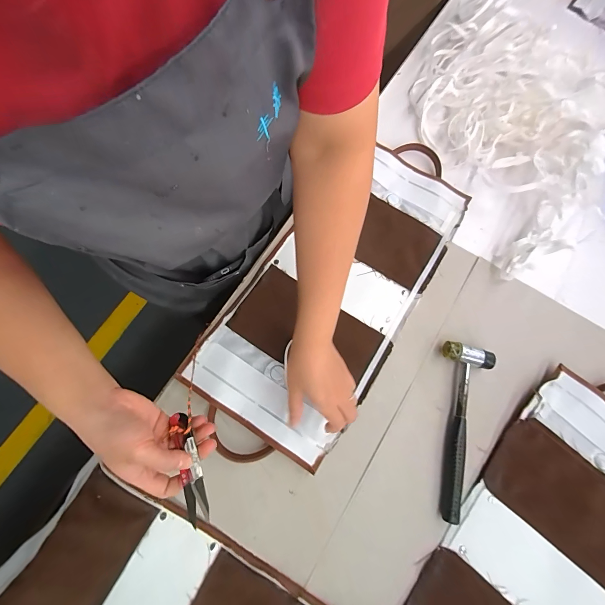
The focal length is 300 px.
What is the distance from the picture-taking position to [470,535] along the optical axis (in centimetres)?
38.4

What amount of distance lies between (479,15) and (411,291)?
612 millimetres

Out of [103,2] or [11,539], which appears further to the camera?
[11,539]

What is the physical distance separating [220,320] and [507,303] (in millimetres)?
465

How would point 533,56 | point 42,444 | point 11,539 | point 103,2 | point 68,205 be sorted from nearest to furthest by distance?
1. point 103,2
2. point 68,205
3. point 533,56
4. point 11,539
5. point 42,444

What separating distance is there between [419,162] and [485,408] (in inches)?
17.96

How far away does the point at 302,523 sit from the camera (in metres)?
0.39

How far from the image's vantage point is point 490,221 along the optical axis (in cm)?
54.8

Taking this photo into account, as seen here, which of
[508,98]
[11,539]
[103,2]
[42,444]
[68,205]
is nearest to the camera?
[103,2]

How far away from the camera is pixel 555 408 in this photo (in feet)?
1.40

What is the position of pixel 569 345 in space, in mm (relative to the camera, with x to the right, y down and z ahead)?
(414, 67, 465)

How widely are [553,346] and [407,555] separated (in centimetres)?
36.9

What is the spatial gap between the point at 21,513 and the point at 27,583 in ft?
3.45

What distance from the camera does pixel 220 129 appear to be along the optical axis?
0.17 m

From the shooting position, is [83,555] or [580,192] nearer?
[83,555]

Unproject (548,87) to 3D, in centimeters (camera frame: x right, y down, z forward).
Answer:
(43.8, -38.3, 53.3)

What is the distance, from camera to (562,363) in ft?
1.48

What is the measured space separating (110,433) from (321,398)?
0.681ft

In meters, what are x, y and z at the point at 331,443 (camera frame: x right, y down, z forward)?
(0.040, 0.190, 0.405)

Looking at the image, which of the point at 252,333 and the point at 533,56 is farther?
the point at 533,56

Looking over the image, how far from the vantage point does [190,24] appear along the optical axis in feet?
0.47

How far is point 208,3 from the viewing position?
0.452 feet

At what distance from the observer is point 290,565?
370mm
